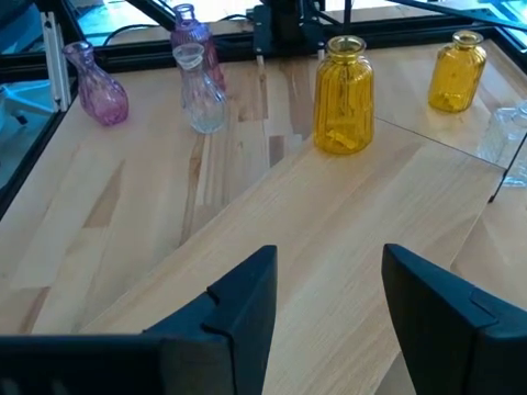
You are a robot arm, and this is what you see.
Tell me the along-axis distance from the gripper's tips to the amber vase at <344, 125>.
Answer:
10.6 inches
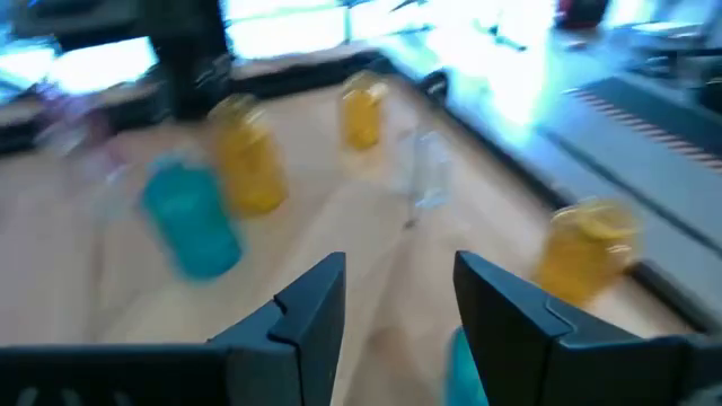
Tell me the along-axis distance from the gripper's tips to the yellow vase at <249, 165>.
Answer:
9.4 inches
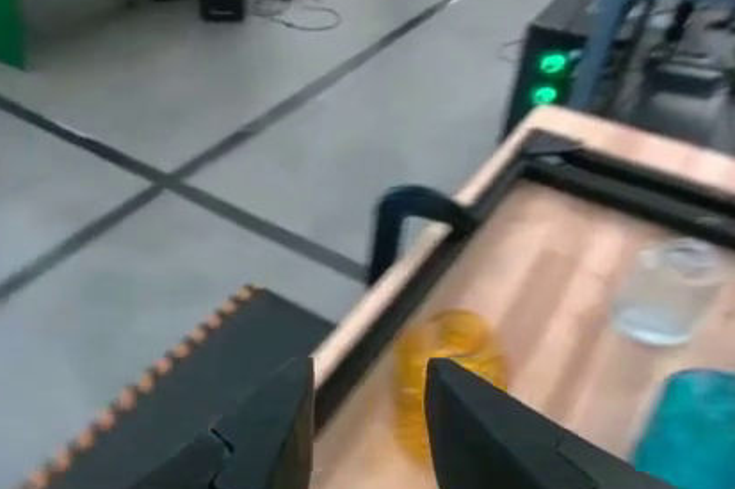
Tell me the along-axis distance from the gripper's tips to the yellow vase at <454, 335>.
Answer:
8.7 inches
